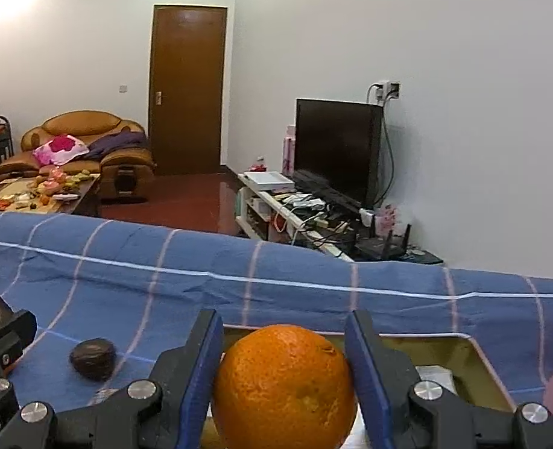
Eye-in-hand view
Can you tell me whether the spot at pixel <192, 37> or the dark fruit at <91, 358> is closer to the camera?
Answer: dark fruit at <91, 358>
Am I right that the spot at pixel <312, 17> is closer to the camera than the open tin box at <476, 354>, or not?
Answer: no
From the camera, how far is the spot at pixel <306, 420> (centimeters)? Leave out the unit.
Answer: 8.8
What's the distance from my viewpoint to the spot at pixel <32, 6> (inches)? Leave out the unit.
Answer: 120.7
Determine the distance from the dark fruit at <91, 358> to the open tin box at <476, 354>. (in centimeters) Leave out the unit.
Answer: 28.0
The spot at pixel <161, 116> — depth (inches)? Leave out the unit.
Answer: 161.7
